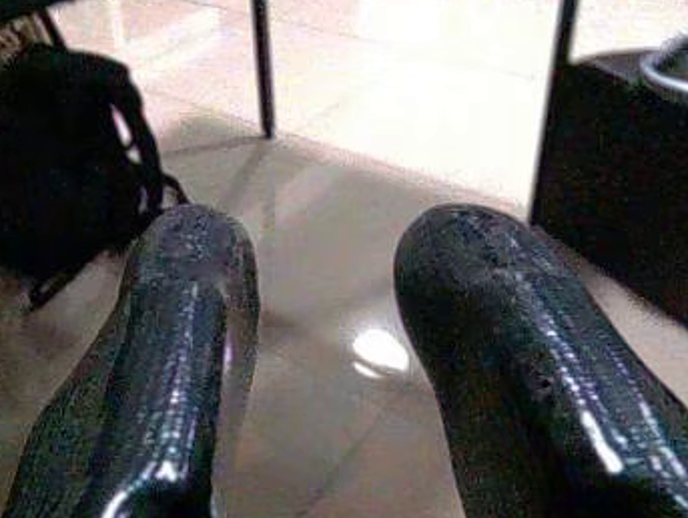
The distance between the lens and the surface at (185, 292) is 7.5 cm.
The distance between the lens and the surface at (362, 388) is 109.6 cm.
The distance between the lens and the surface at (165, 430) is 6.3 cm.
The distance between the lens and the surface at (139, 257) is 8.7 cm.
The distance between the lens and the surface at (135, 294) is 7.5 cm.
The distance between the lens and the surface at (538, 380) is 6.9 cm.
